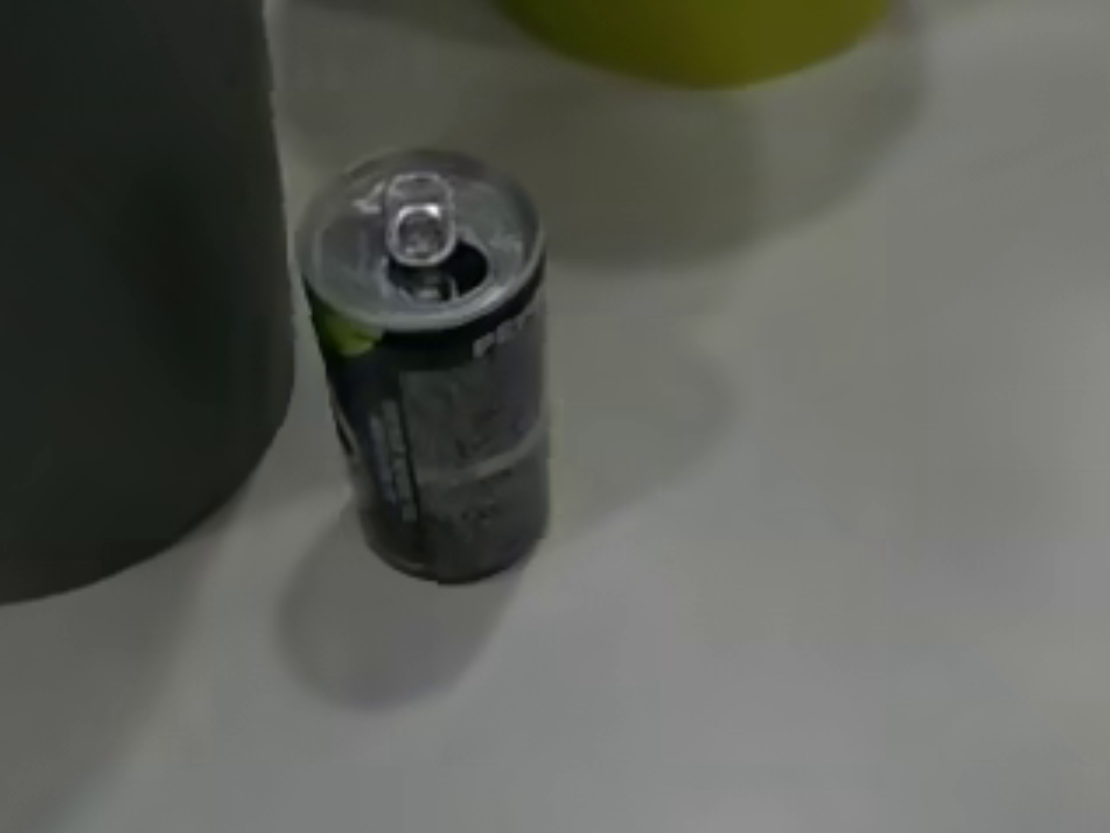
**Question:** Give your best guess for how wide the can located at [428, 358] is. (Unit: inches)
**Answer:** approx. 1.9 in

